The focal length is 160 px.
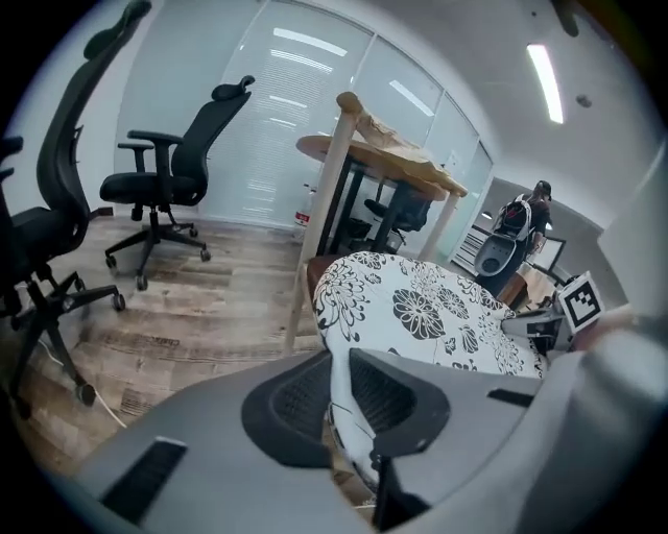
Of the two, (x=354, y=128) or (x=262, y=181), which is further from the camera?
(x=262, y=181)

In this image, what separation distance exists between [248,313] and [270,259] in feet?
1.576

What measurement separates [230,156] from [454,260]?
13.215 ft

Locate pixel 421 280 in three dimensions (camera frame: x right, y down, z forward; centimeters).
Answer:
(13.5, 1.7, 23.0)

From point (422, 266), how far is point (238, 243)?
1.185 m

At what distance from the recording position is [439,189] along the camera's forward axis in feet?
1.980

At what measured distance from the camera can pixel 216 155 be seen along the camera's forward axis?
983 mm

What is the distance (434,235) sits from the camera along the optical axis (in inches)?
15.22

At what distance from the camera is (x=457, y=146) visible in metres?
1.532

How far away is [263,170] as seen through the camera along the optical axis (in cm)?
119.5

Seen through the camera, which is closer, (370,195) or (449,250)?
(370,195)

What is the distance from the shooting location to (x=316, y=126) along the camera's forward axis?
3.636ft

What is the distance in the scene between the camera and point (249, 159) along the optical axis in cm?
110.2

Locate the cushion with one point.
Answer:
[418, 314]

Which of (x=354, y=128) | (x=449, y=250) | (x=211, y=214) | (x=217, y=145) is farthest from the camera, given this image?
(x=449, y=250)

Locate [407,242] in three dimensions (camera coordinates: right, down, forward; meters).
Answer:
(1.082, -0.400, 2.212)

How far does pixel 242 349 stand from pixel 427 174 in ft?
2.453

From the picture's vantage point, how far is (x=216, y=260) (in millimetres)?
807
